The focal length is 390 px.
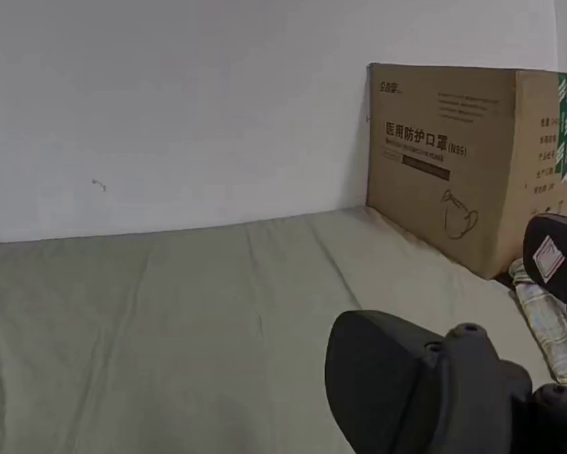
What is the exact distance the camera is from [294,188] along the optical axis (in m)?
1.295

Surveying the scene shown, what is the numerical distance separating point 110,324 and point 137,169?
52.3cm

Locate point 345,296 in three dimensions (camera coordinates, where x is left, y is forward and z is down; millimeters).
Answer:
(-142, 872, 155)

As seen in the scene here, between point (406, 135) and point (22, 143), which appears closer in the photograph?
point (22, 143)

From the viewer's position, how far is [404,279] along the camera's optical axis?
3.092 feet

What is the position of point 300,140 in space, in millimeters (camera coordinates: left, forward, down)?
(-60, 1244, -273)

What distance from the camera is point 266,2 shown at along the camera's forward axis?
103.6 cm

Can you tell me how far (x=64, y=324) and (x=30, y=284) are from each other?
0.200m

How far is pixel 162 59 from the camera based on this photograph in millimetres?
977

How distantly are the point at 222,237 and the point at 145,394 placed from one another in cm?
62.2

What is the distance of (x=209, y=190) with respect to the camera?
1176mm

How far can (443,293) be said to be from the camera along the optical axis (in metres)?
0.880

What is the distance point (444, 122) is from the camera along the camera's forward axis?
3.314 ft

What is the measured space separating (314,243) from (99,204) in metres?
0.643

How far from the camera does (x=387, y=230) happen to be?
1.218m

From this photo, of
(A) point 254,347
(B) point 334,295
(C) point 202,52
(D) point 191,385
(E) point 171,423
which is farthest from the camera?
(C) point 202,52

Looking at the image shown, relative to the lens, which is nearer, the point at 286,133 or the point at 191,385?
the point at 191,385

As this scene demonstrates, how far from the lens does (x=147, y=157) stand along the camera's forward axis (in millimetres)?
1061

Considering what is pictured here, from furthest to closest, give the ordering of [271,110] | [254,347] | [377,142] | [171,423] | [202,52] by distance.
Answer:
[377,142], [271,110], [202,52], [254,347], [171,423]

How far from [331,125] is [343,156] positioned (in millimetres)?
122

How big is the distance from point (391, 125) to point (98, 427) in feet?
3.757

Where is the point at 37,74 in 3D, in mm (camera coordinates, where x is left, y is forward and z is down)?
(662, 842, -414)
